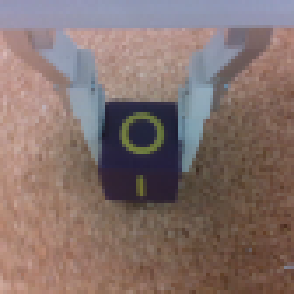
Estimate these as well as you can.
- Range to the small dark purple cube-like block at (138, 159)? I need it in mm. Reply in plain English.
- In camera coordinates, the small dark purple cube-like block at (138, 159) has a depth of 164 mm.
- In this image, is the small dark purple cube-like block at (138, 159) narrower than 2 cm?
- no
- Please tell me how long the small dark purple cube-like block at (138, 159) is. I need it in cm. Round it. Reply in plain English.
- At full length, the small dark purple cube-like block at (138, 159) measures close to 5 cm.
